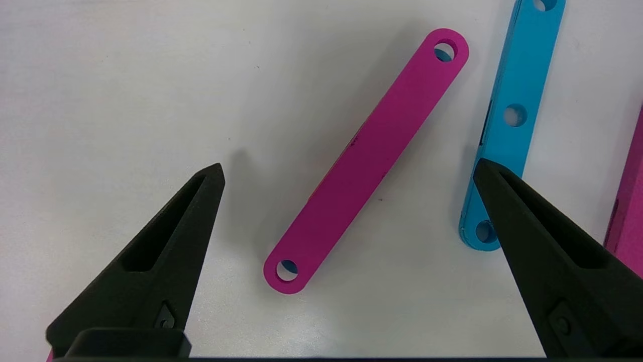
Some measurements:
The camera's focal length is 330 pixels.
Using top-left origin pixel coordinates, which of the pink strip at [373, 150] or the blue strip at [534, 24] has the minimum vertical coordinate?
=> the blue strip
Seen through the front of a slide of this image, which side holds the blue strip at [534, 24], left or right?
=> right
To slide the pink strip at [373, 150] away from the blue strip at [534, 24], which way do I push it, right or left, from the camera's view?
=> left
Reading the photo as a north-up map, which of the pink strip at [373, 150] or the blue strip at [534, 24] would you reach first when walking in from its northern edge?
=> the blue strip
